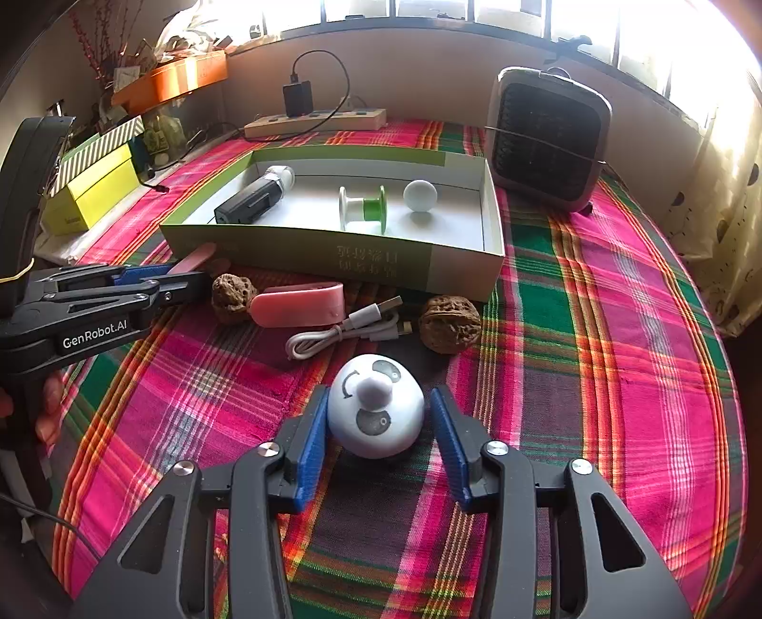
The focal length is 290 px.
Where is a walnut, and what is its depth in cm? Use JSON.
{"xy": [448, 323], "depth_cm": 12.8}
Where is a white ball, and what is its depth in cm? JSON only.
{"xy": [374, 398], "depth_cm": 10.1}
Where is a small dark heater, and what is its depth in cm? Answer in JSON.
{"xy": [548, 123], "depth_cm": 17.9}
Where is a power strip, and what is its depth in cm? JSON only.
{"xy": [369, 119], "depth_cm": 37.8}
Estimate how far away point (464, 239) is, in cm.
19.6
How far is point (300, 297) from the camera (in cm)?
13.4
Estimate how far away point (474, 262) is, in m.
0.138
